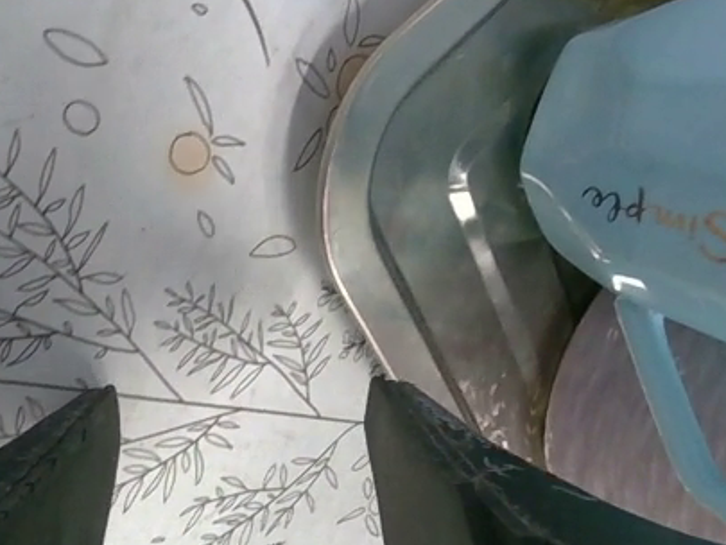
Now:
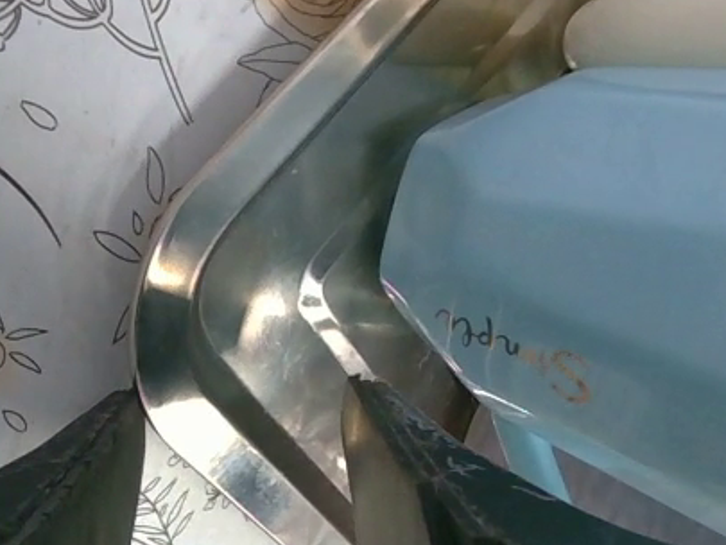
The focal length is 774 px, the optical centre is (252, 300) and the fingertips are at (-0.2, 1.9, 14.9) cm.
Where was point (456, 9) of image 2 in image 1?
out of view
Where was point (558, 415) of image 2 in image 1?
[696, 278]
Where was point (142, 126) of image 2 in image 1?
out of view
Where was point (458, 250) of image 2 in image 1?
[617, 129]
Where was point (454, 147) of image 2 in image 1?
[613, 41]
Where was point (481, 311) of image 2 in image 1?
[635, 183]
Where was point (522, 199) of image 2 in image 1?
[691, 79]
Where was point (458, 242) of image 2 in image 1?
[617, 123]
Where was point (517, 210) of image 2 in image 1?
[685, 88]
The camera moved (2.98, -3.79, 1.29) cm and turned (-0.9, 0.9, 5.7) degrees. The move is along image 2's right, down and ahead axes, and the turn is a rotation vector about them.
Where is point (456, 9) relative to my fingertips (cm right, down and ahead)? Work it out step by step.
Same point in image 1: out of view, so can't triangulate
Depth ≈ 16.7 cm
Right of the camera = (x - centre x) · depth / focal length = (456 - 252) · 16.7 / 774 = 4.4 cm
Down from the camera = (y - centre y) · depth / focal length = (9 - 300) · 16.7 / 774 = -6.3 cm
Offset = (right, down, depth) - fingertips = (4.4, -6.3, 16.7) - (-0.2, 1.9, 14.9) = (4.6, -8.2, 1.8) cm
Between the fingers? no
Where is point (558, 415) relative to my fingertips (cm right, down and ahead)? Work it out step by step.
Same point in image 1: (696, 278)
Lens distortion: small
Corrected for the turn = (696, 278) rotated by (0.9, -0.9, -5.7) degrees = (676, 223)
Disparity in y = 223 - 415 = -192 px
Pixels from centre = 223 - 300 = -77 px
Depth = (focal length · move down - pixels from centre · move ahead) / disparity = (774 · (-3.79) - (-77) · 1.29) / (-192) = (-2933.46 - (-99.33)) / (-192) = -2834.13 / (-192) = 14.8 cm
Right of the camera = (x - centre x) · depth / focal length = (558 - 252) · 14.8 / 774 = 5.9 cm
Down from the camera = (y - centre y) · depth / focal length = (415 - 300) · 14.8 / 774 = 2.2 cm
Offset = (right, down, depth) - fingertips = (5.9, 2.2, 14.8) - (-0.2, 1.9, 14.9) = (6.1, 0.3, -0.1) cm
Between the fingers? no
